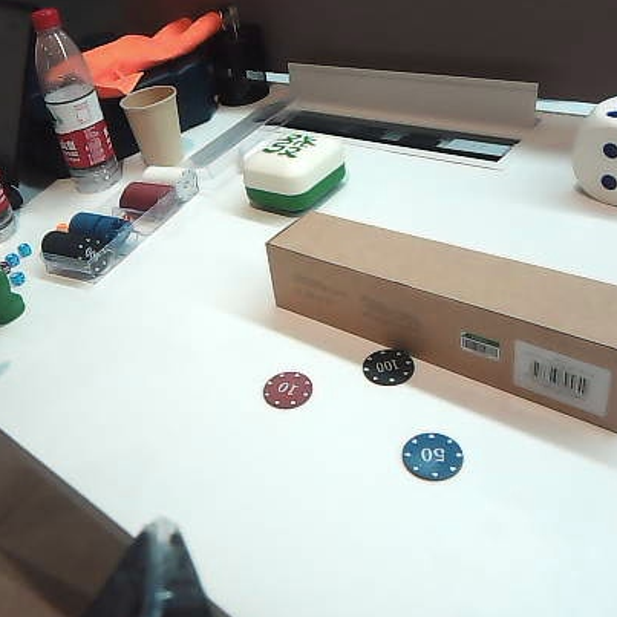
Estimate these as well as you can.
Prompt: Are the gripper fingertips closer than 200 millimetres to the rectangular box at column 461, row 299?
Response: no

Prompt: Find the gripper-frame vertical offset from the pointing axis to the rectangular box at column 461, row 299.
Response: down 194 millimetres

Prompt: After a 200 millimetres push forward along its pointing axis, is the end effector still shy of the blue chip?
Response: yes

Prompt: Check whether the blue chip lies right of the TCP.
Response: yes

